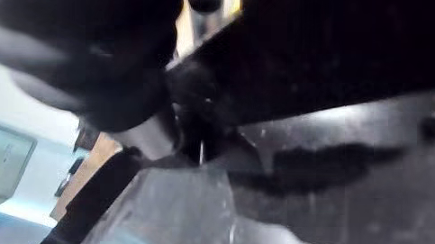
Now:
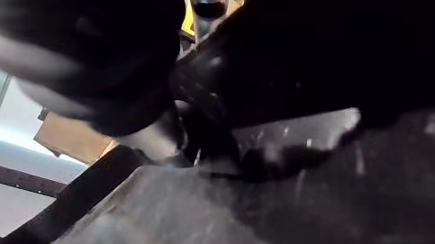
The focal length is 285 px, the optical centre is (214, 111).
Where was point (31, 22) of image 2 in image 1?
on the gripper
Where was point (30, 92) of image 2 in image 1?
on the gripper
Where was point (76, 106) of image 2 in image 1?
on the gripper
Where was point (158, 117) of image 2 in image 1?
on the gripper
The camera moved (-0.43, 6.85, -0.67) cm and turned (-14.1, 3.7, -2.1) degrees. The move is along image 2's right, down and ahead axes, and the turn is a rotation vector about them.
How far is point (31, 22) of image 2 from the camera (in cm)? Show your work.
Match in image 1: it moves with the camera, so can't triangulate
Depth: about 5.2 cm
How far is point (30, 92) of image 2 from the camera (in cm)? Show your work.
Match in image 1: it moves with the camera, so can't triangulate
Depth: about 6.8 cm
